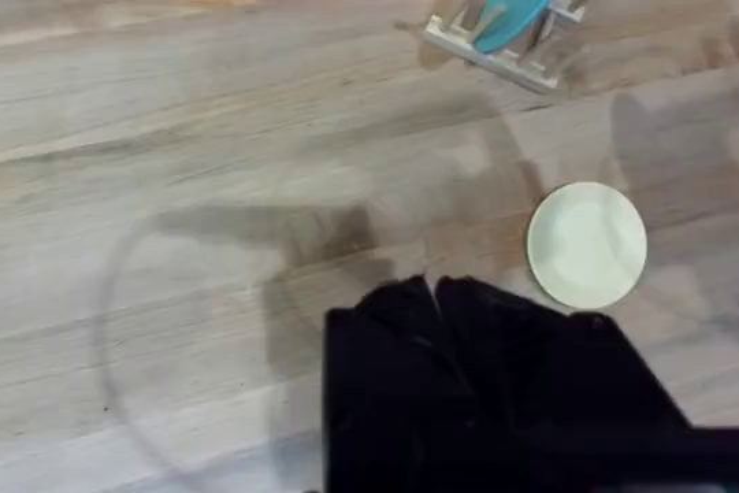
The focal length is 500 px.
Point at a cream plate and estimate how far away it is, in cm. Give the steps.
Location: (586, 245)
Endpoints: (524, 245), (646, 245)
Apparent size = 646 - 524 = 122 px
Physical size ≈ 11.6 cm
Depth = focal length · physical size / apparent size = 500 · 11.6 / 122 = 47.5 cm
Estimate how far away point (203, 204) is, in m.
0.418
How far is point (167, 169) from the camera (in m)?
0.415
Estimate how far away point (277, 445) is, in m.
0.421
